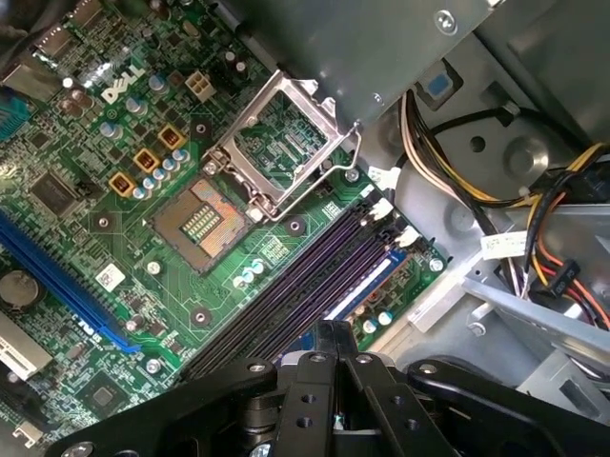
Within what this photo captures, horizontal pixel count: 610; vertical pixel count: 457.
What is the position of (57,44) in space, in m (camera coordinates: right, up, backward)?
(-0.131, 0.099, -0.196)

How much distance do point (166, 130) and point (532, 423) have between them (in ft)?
0.645

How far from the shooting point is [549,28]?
181 millimetres

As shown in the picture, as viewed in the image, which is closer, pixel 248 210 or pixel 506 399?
pixel 506 399

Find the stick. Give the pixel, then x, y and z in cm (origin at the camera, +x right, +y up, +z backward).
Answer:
(359, 291), at (2.9, -3.2, -20.3)

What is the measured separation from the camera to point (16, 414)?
210 mm

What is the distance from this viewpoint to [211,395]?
3.75 inches

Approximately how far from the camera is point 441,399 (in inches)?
4.00

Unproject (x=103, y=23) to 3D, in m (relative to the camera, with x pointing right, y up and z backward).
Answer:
(-0.109, 0.113, -0.200)

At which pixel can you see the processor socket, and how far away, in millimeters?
(206,220), 210 millimeters

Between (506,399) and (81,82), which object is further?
(81,82)

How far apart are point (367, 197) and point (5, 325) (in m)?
0.206

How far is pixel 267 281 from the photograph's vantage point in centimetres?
21.5

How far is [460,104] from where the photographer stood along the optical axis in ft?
0.738

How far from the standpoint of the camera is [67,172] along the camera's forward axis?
20.4cm

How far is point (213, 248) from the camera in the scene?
21.0 cm

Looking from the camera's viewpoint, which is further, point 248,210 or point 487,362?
point 487,362

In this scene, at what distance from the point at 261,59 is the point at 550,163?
0.185 metres

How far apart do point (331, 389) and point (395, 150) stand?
6.41 inches
